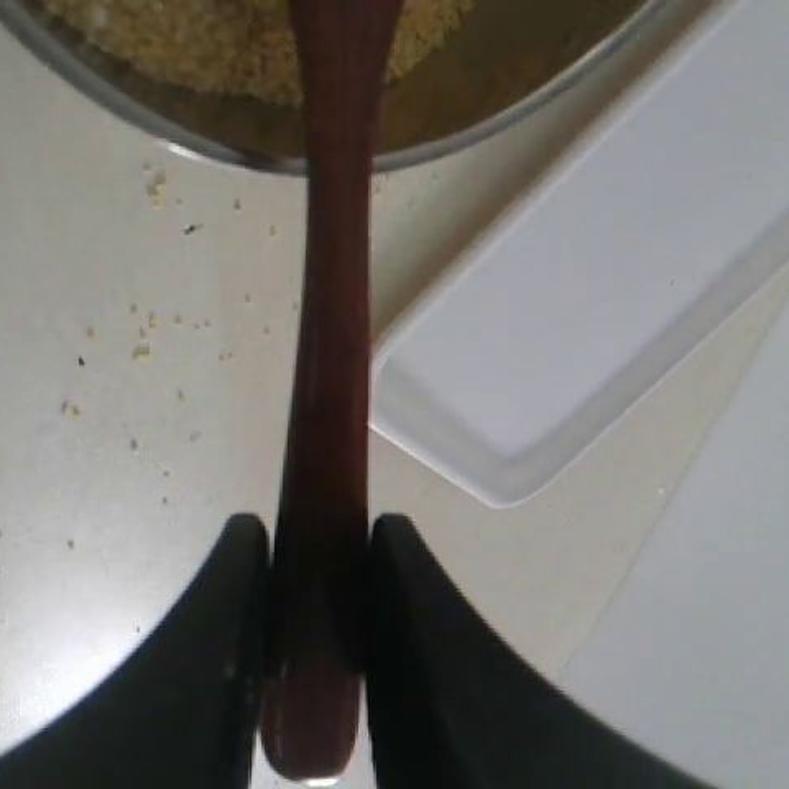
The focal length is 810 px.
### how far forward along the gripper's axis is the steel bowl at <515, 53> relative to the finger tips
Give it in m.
approx. 0.034 meters

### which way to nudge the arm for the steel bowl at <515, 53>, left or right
right

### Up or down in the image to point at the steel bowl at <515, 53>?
up

